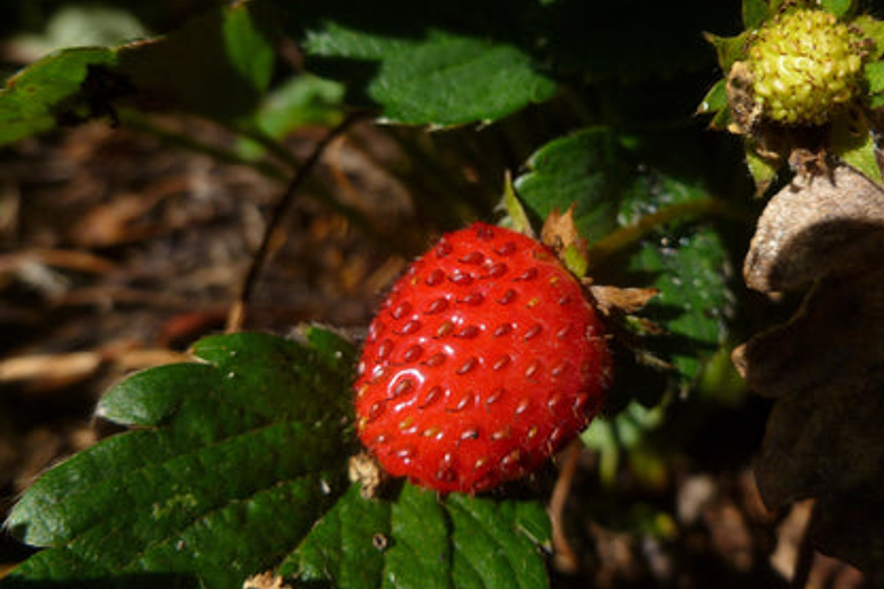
Question: Less than 19 centimeters between the lens and the strawberry plant stem at (276, 223)? True or false?
Answer: True.

Question: Let me know the depth of the ripe red strawberry at (480, 363). Answer in a sentence.
Answer: In camera coordinates, the ripe red strawberry at (480, 363) has a depth of 10.6 centimeters.

Question: Please compare the green sepal at (855, 145) and the spot at pixel (43, 282) and say which is nearer to the camera. Answer in a sentence.
Answer: Out of the green sepal at (855, 145) and the spot at pixel (43, 282), closest to the camera is the green sepal at (855, 145).

Question: Depth to the green strawberry calyx at (804, 77), please. Answer in a sentence.
Answer: The green strawberry calyx at (804, 77) sits 10.4 centimeters from the camera.

Question: Next: depth of the spot at pixel (442, 11) minus depth of the spot at pixel (762, 26). Answer in a sentence.
Answer: The depth gap between the spot at pixel (762, 26) and the farther spot at pixel (442, 11) is 2.5 centimeters.

Question: How far is the spot at pixel (461, 439) from where the picture was taken? Answer in a sentence.
Answer: From the look of it, the spot at pixel (461, 439) is 10.6 centimeters from the camera.

Question: Can you measure the strawberry plant stem at (276, 223) to the ripe red strawberry at (480, 363)? Answer in a sentence.
Answer: As the crow flies, the strawberry plant stem at (276, 223) to the ripe red strawberry at (480, 363) is 4.9 centimeters.

